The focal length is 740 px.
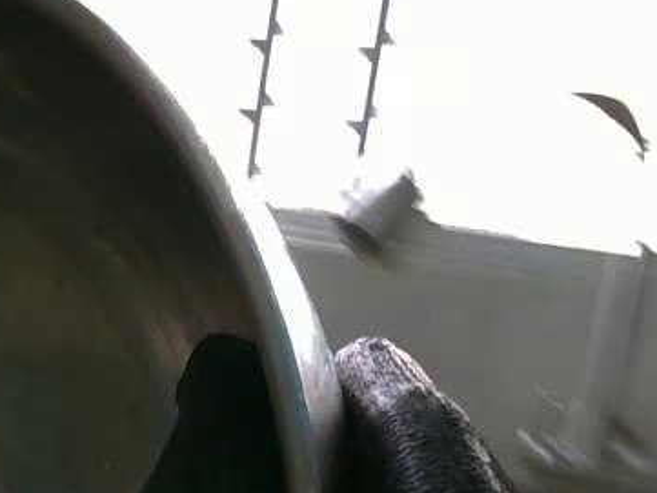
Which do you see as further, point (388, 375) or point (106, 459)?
point (106, 459)

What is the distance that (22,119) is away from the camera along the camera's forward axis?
4.49 inches

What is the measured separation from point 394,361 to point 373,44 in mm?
690

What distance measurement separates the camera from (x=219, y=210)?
2.73 inches

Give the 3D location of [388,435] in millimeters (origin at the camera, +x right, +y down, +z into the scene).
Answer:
(6, 18, 72)

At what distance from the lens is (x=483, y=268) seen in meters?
0.651

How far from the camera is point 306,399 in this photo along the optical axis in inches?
2.61

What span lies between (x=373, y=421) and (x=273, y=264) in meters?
0.019

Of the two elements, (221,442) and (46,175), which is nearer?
(221,442)

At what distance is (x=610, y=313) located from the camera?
2.031 feet

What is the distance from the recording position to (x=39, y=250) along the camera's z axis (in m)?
0.124

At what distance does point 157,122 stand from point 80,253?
0.054 metres

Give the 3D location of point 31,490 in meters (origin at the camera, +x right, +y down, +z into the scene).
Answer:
(-0.052, 0.043, 0.123)

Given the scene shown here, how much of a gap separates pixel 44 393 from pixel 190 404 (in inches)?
2.49

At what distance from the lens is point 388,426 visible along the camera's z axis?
7.3 centimetres

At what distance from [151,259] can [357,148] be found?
64.6 centimetres

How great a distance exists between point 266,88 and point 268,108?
0.85 inches

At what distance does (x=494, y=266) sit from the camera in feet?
2.142

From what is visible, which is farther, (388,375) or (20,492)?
(20,492)

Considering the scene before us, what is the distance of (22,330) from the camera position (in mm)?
126

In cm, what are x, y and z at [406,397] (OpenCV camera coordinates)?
(0.8, 1.5, 7.6)
